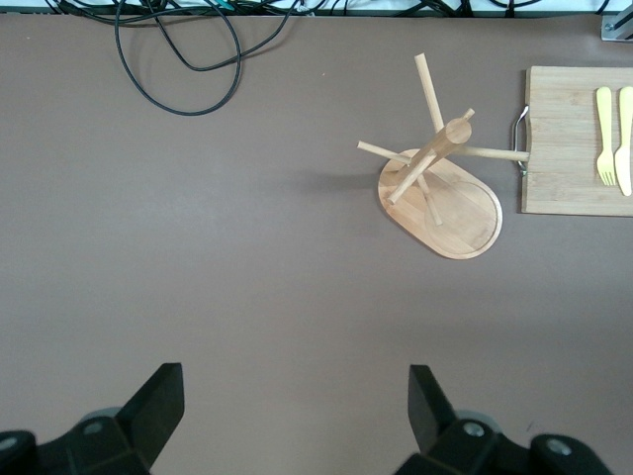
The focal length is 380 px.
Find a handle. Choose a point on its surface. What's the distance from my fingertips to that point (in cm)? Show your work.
Where the fingertips would meet: pixel (295, 386), depth ≈ 16.4 cm
Handle: pixel (603, 94), depth ≈ 61.2 cm
Forward = object depth - fingertip depth = 61.2 - 16.4 = 44.8 cm
Right of the fingertips ≈ 46.8 cm
Down from the fingertips ≈ -29.9 cm
Distance = √(forward² + right² + down²) = √(44.8² + 46.8² + (-29.9)²) = 71.4 cm
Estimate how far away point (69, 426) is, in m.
0.661
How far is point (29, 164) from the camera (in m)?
0.661
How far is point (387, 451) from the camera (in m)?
0.647
